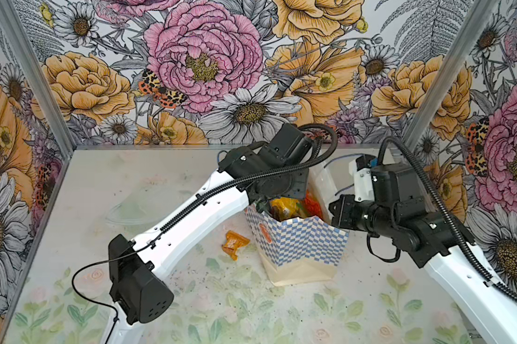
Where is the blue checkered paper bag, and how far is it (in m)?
(302, 250), 0.831 m
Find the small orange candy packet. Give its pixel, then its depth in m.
(234, 241), 0.979 m
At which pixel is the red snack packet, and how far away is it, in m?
(312, 206), 0.918 m
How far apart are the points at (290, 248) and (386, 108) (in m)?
0.652
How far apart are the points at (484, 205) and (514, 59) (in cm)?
36.1
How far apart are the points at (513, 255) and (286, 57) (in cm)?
75.4
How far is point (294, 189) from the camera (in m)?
0.698
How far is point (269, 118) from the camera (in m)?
1.181
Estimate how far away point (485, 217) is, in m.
0.923
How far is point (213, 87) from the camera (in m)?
1.083
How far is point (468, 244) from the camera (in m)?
0.490
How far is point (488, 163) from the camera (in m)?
0.906
